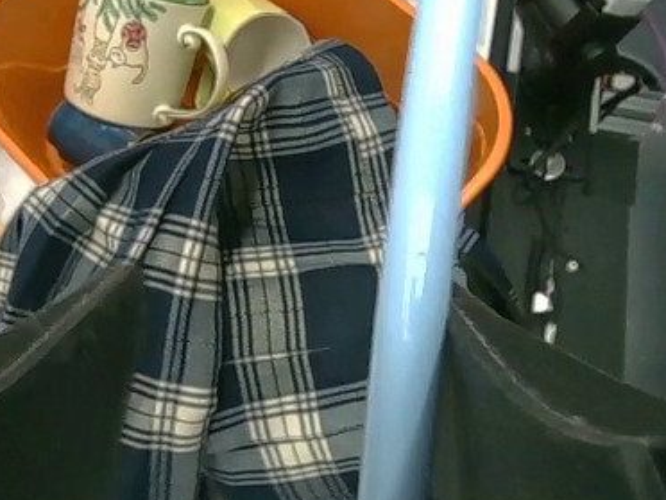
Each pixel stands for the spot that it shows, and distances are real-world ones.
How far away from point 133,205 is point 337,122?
128mm

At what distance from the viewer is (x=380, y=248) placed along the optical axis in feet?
1.35

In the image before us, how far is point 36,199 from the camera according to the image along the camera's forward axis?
41.7 centimetres

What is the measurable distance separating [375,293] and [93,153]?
0.991 ft

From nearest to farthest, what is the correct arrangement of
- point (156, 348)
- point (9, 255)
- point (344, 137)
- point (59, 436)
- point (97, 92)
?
point (59, 436) → point (156, 348) → point (344, 137) → point (9, 255) → point (97, 92)

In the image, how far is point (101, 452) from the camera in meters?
0.12

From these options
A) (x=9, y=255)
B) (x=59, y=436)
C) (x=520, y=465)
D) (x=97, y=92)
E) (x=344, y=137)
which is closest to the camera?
(x=520, y=465)

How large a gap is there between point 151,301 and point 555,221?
0.40m

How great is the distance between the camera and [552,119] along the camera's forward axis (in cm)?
65.8

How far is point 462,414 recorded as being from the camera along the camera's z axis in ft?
0.31

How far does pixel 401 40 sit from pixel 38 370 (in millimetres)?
493

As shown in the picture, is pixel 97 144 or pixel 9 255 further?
pixel 97 144

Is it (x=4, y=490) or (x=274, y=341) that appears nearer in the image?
(x=4, y=490)

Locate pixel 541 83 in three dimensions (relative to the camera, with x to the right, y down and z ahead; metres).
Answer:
(0.188, -0.151, 0.631)

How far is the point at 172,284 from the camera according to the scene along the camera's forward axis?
1.168ft

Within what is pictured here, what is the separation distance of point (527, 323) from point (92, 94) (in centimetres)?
40.7

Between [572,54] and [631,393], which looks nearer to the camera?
[631,393]

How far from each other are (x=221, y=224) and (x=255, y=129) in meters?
0.06

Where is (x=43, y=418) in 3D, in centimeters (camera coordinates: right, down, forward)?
(-3.8, 2.2, 9.1)

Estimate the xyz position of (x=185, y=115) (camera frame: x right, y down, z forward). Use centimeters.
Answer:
(-12.3, -11.2, 57.2)

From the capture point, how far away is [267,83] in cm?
38.1

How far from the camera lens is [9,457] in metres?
0.08

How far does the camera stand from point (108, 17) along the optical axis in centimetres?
52.7
